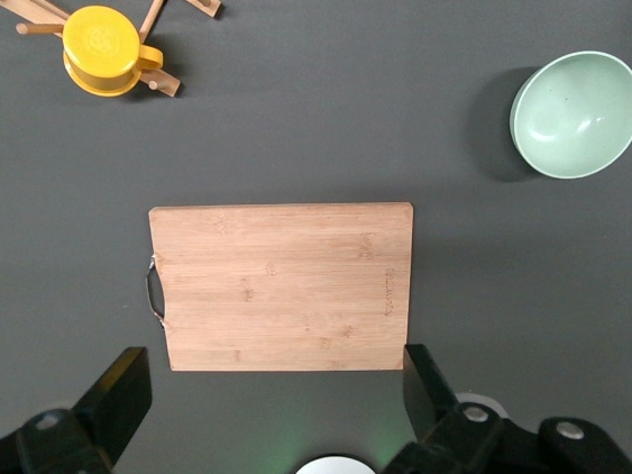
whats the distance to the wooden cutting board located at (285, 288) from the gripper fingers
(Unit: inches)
16.2 in.
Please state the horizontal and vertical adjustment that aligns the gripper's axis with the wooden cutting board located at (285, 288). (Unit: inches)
Left: 0.6 in / down: 3.1 in.
